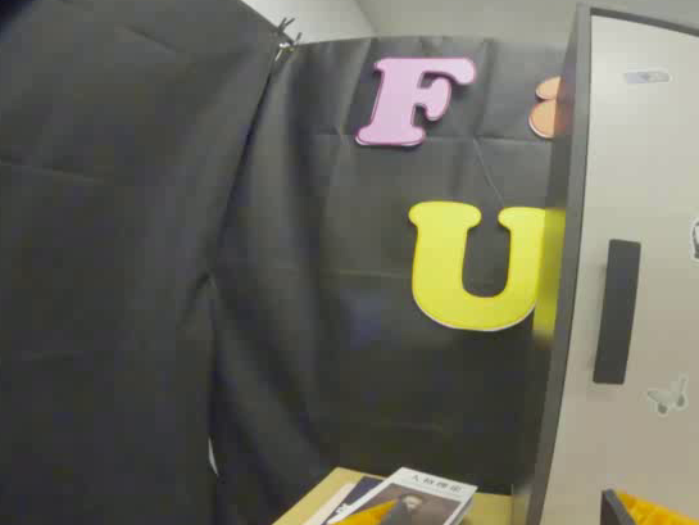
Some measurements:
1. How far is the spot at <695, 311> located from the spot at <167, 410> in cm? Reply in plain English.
Estimated: 102.4 cm.
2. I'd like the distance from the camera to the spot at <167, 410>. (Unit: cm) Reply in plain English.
Roughly 85.6 cm from the viewpoint.
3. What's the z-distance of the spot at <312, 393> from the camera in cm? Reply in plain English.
Estimated at 96.9 cm.
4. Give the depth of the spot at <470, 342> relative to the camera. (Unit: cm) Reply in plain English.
It's about 84.5 cm away.
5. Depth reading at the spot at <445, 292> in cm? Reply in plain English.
88.4 cm.
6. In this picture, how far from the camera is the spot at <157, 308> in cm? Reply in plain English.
About 88.3 cm from the camera.
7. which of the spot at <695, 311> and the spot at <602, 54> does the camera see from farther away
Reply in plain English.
That's the spot at <602, 54>.
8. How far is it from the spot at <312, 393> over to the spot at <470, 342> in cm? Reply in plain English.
Somewhere around 41.7 cm.
